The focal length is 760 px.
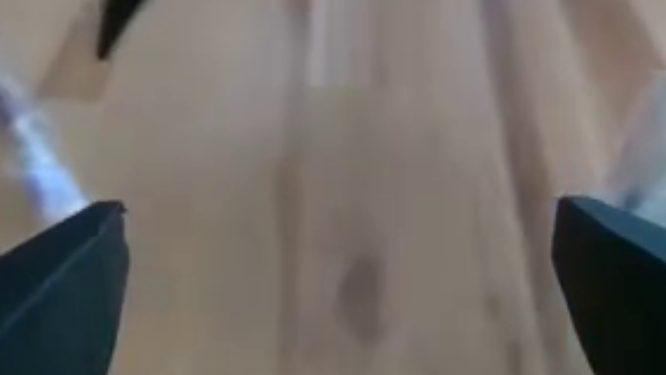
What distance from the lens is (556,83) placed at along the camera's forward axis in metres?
0.37

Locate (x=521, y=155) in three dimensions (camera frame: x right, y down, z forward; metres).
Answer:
(0.082, -0.015, 0.338)

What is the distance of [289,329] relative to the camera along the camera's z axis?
28.2 centimetres

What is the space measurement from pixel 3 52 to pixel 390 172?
0.19 metres

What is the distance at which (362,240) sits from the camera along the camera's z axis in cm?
30.6

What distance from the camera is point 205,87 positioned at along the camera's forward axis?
34.7cm

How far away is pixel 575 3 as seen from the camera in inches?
15.87

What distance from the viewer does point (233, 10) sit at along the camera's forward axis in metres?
0.38

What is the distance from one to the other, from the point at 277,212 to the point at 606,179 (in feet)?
0.46

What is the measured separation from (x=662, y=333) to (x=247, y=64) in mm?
292

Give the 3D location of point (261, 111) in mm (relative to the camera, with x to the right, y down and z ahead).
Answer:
(-33, -35, 342)

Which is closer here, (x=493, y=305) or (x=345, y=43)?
(x=493, y=305)

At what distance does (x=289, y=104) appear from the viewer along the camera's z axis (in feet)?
1.13

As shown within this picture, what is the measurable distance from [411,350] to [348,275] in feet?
0.12

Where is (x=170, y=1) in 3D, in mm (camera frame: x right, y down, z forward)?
(-85, -97, 382)

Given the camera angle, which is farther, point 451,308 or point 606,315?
point 451,308

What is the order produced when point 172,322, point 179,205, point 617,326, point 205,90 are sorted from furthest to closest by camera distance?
point 205,90 → point 179,205 → point 172,322 → point 617,326

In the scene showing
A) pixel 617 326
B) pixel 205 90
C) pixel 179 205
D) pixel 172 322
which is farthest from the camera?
pixel 205 90

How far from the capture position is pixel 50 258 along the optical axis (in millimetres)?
84

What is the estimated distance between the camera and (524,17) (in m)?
0.39

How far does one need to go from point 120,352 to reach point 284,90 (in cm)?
14.1

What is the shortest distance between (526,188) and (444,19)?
0.11 m

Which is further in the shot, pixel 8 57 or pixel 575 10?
pixel 575 10
